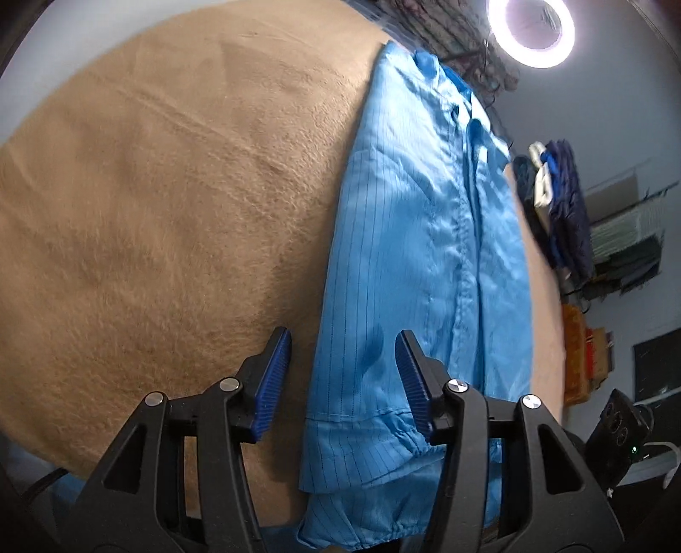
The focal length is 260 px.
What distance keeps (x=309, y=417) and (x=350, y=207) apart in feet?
0.354

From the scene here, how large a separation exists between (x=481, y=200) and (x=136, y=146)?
0.323m

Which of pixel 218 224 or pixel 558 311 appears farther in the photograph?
pixel 558 311

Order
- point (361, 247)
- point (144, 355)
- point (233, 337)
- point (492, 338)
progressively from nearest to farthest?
point (144, 355)
point (233, 337)
point (361, 247)
point (492, 338)

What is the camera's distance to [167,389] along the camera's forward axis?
8.0 cm

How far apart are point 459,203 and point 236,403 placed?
0.251m

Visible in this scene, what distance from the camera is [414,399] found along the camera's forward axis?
0.086 metres

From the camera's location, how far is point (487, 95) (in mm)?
920

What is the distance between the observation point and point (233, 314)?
0.106 meters

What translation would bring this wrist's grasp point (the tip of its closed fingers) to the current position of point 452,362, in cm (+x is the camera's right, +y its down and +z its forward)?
(7.6, 2.8, 3.1)

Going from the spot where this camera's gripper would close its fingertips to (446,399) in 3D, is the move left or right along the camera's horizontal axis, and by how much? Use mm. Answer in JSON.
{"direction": "right", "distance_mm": 33}

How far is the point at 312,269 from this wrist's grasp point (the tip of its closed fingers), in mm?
39

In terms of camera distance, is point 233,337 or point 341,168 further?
point 341,168

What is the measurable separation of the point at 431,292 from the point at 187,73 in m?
0.232

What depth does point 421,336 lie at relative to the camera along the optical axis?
0.164 meters

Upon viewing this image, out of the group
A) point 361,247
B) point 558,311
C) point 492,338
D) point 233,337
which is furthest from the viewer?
point 558,311

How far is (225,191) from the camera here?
0.386ft

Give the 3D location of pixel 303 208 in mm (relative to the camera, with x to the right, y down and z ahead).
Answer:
(-21, -34, 143)

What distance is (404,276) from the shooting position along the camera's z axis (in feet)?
0.538

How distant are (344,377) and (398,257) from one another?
0.280ft

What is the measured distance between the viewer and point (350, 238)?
13.2cm

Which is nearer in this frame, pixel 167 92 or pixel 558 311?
pixel 167 92

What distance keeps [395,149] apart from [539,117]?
6.245 ft

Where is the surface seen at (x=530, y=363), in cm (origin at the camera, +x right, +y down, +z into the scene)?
(23.2, 11.4, 24.6)

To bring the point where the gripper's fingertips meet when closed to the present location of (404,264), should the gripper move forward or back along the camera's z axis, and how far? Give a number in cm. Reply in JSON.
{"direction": "forward", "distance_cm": 3.6}

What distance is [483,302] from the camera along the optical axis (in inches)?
8.70

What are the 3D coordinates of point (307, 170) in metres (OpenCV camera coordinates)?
(-0.021, -0.061, 0.152)
